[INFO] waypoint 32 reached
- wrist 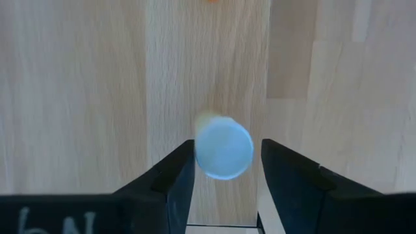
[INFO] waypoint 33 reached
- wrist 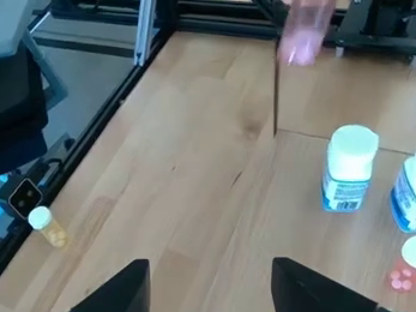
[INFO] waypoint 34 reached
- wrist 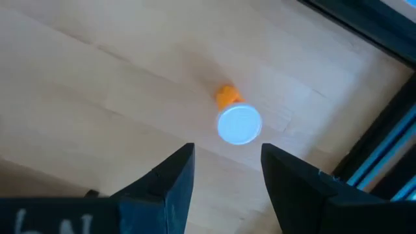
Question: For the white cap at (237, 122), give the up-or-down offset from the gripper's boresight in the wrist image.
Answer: Just 6 millimetres up.

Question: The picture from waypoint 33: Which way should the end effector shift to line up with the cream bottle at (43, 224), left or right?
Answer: Going by the photo, left.

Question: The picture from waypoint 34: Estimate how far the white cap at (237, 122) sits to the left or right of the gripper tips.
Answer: It comes to 9 millimetres to the right.

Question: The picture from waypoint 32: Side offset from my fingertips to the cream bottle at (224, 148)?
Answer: 3 millimetres to the left or so.

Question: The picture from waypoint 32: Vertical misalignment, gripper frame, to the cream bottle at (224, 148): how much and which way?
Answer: A correction of 9 millimetres up.

